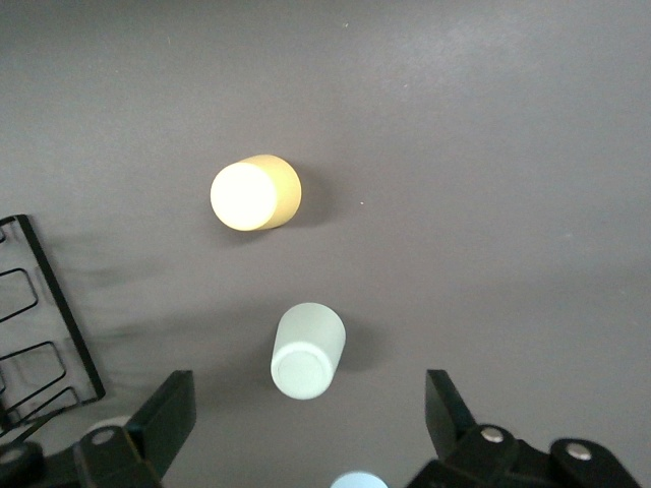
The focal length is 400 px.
<question>Check: the yellow cup at pixel (254, 194) nearer than 0.2 m to camera? Write 1 for yes and 0 for no.</question>
<answer>0</answer>
<question>i need the depth for the grey-green cup at pixel (306, 351)
Measure in meters. Round it.</question>
<answer>0.35 m</answer>
<question>checking depth order, point (104, 470) or point (18, 317) nearer the camera?</question>
<answer>point (104, 470)</answer>
<question>the camera and point (179, 198) more than 0.8 m apart? Write 1 for yes and 0 for no.</question>
<answer>0</answer>
<question>Compared to point (436, 473), how much farther from the lens is point (50, 221) (meters)? Round it.</question>
<answer>0.34 m</answer>
<question>How far is point (445, 445) from where the picture was taken (meters)? Round it.</question>
<answer>0.12 m</answer>
<question>the depth at point (412, 97) (meters)? Round it.</question>
<answer>0.39 m</answer>
